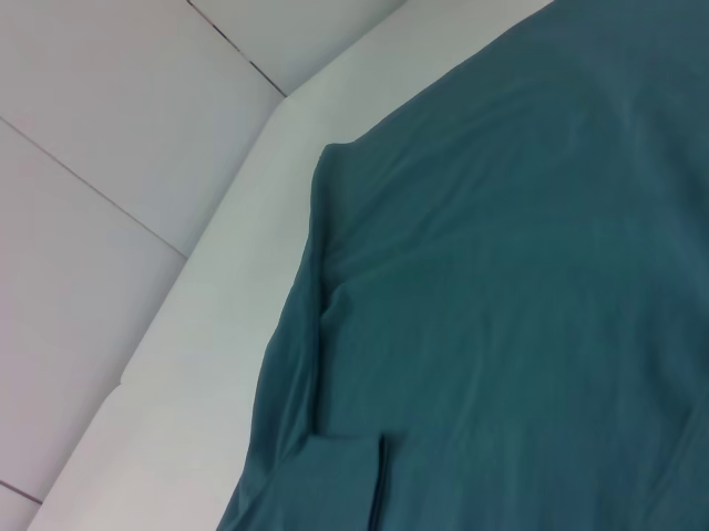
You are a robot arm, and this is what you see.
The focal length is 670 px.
closer: point (358, 201) or point (315, 419):
point (315, 419)
camera range to point (582, 367) (m):
0.31
point (379, 482) depth (from camera) (m):
0.36
real distance point (582, 367) to point (257, 70) (m):
1.00
camera depth of point (638, 406) (m):
0.28
camera depth of point (330, 41) (m):
1.09
true distance point (379, 482) to point (358, 201) (m):
0.33
